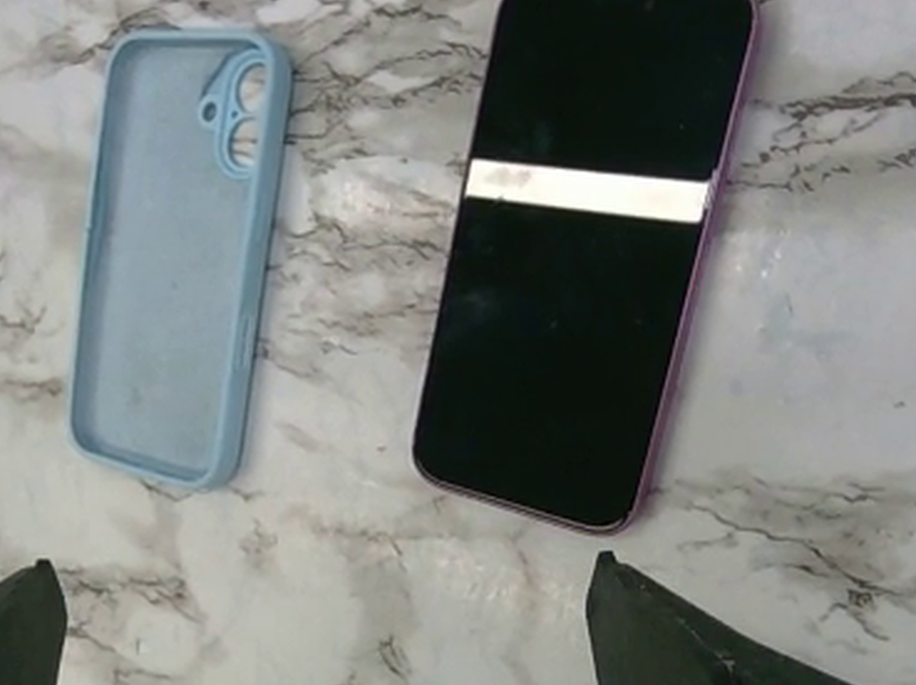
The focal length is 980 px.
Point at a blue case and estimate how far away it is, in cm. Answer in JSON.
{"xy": [184, 182], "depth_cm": 33.4}
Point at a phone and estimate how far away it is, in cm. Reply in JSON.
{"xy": [614, 83], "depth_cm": 25.4}
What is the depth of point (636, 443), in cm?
25.9
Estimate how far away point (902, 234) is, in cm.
23.2
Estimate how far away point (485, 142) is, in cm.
27.4
